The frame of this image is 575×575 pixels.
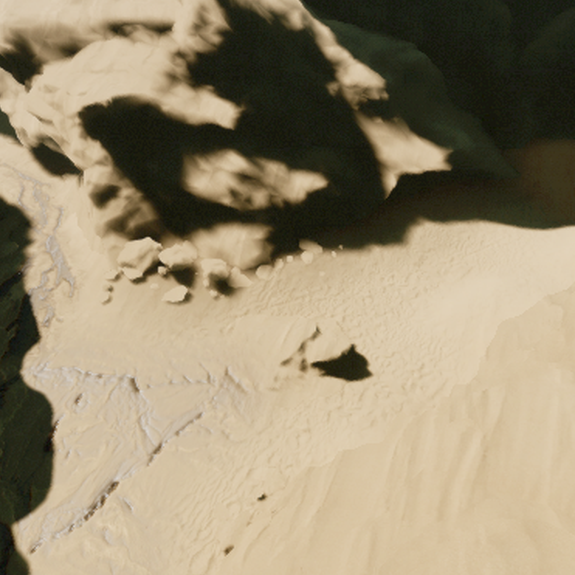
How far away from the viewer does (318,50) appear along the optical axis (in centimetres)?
2458

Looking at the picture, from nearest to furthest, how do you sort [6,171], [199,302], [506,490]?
[506,490], [199,302], [6,171]

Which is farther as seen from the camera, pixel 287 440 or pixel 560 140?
pixel 560 140

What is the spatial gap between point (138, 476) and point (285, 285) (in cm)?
952

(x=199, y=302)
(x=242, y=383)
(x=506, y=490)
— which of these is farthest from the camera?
(x=199, y=302)

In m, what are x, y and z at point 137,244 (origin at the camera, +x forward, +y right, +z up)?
(21.47, -6.05, 1.86)

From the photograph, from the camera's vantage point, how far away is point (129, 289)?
21247 mm

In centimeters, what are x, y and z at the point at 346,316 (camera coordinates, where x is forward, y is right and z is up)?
(2112, 264, -122)

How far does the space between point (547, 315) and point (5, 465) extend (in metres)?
18.7

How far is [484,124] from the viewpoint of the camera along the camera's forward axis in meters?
30.9

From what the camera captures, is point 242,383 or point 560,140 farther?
point 560,140

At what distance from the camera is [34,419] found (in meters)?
17.7

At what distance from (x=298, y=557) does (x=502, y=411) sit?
5.76 metres

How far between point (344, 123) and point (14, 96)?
1871 cm

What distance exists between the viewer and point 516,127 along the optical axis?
29.6 m

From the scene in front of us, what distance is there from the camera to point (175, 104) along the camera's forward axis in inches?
859

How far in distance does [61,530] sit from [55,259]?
42.0 feet

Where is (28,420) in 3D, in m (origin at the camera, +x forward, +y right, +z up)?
(17.65, -8.27, -4.30)

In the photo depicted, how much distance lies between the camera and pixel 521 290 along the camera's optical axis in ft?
68.3

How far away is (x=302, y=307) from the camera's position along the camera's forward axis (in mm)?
21430

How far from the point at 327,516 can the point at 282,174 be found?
49.6 ft

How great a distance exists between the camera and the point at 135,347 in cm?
1986

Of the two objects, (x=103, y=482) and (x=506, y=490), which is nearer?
(x=506, y=490)
